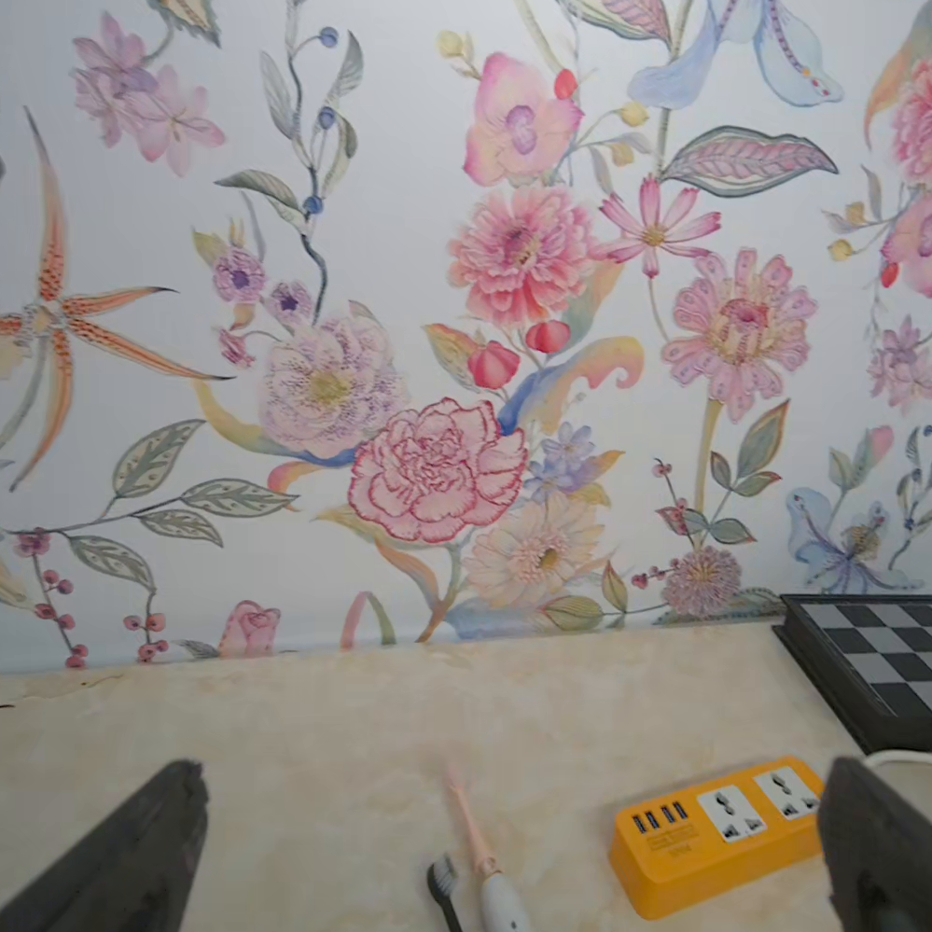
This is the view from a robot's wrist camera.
Nudging the orange power strip so it sits nearer the image's vertical centre line means moving it which way, right or left?
left

Scanning sideways across the image, starting from which edge, right or left, would the orange power strip turn up later?
left

